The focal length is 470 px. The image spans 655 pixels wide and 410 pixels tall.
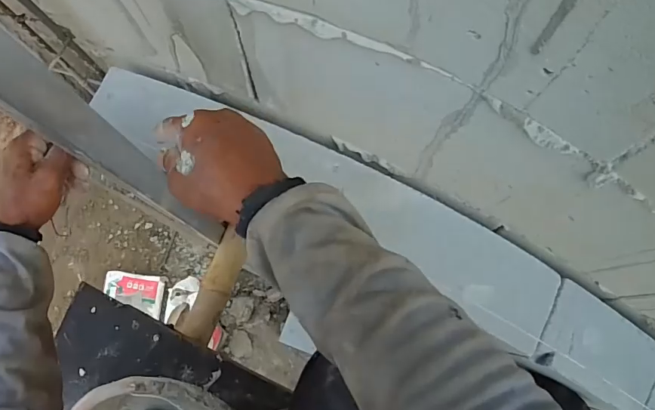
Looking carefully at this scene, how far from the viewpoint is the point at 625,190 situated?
0.987 ft

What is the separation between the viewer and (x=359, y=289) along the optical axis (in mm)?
260

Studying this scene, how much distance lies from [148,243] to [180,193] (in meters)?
2.655

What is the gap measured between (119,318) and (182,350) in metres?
0.128

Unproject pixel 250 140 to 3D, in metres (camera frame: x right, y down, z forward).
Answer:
(-0.054, -0.047, 0.329)

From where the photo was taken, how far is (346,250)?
26.9cm

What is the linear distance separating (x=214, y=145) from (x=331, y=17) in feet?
0.398

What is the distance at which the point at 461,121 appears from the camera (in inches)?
14.00

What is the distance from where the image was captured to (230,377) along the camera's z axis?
714 millimetres

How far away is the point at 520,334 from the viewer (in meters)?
0.470

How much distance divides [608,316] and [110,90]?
661 millimetres

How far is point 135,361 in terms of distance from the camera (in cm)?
70.9

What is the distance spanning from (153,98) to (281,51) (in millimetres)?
210

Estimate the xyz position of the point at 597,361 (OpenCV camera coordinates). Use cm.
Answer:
(33.8, 16.4, 46.7)

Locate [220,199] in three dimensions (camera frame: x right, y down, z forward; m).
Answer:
(-0.070, -0.004, 0.300)

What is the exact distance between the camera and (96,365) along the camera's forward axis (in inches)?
27.58

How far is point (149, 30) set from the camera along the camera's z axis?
43.0 cm
